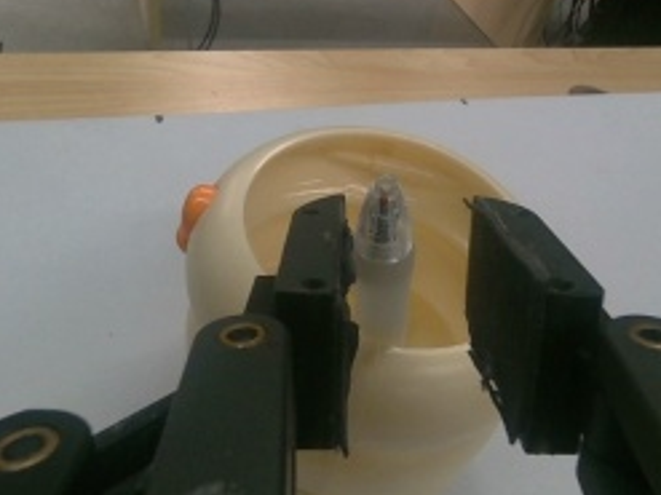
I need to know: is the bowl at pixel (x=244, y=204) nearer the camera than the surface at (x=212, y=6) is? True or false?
True
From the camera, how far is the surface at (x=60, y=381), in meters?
I'd estimate 0.214 m.
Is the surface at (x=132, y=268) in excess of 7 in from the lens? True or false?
True
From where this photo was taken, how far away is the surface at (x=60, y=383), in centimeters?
Around 21.3 cm.
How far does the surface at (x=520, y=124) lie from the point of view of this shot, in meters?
0.388 m from the camera.
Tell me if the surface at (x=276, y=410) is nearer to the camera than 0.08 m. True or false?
True
